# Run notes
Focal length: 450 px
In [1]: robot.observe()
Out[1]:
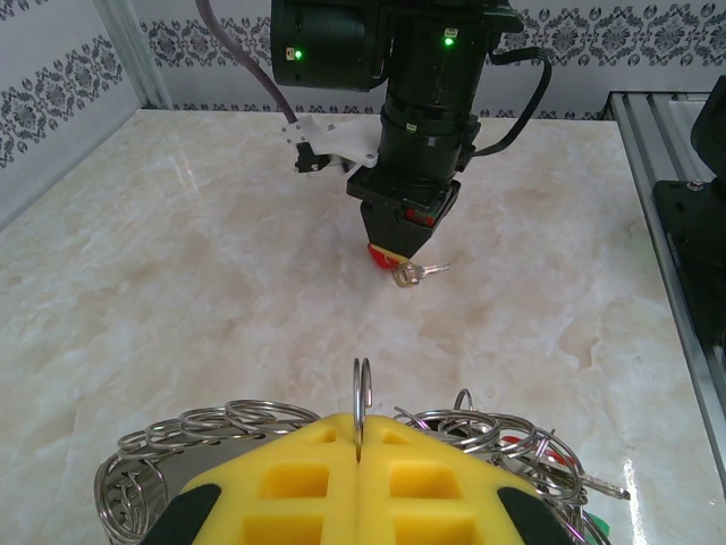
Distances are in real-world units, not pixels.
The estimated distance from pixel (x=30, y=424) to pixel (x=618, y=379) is 44.6 cm.
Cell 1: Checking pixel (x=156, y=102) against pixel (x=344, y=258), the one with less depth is pixel (x=344, y=258).
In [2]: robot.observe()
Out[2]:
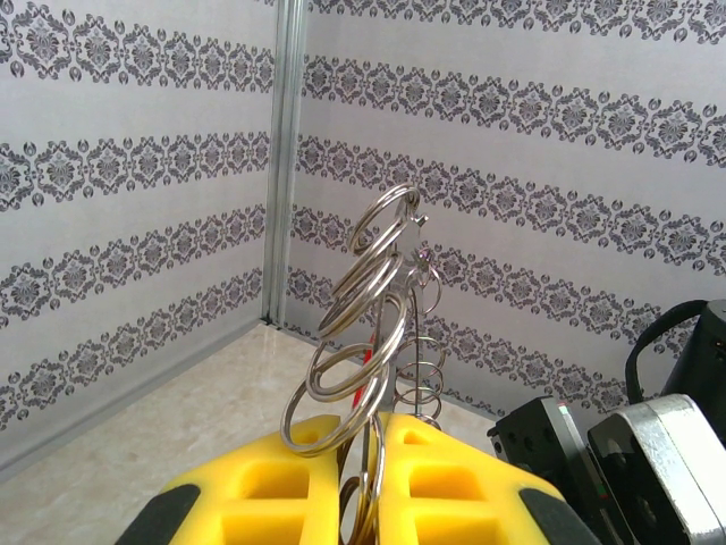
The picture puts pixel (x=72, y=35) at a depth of 48.3 cm.
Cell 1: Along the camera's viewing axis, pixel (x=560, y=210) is 45.2 cm out.
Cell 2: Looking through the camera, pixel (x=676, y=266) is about 60.8 cm away.
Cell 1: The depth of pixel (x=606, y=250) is 40.7 cm.
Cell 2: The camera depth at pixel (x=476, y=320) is 77.4 cm.
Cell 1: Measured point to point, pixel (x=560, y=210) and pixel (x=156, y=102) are 69.0 cm apart.
